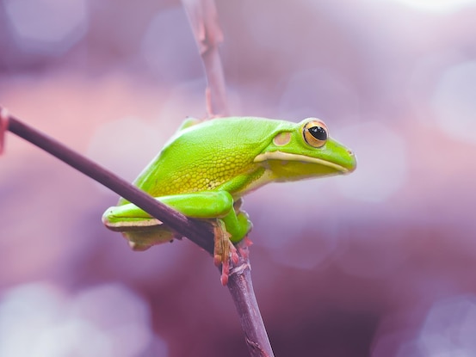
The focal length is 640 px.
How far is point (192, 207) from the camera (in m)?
0.17
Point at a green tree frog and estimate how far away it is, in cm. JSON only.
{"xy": [226, 175], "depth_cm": 18.1}
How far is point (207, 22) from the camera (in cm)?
20.5
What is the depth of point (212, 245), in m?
0.17
